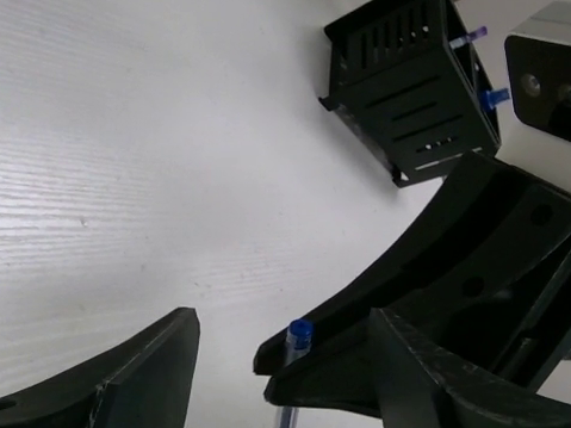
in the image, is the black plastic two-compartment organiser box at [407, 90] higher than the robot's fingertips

yes

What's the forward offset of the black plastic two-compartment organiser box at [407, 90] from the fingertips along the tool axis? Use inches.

13.1

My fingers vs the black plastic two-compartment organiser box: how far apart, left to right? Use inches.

4.3 to the right

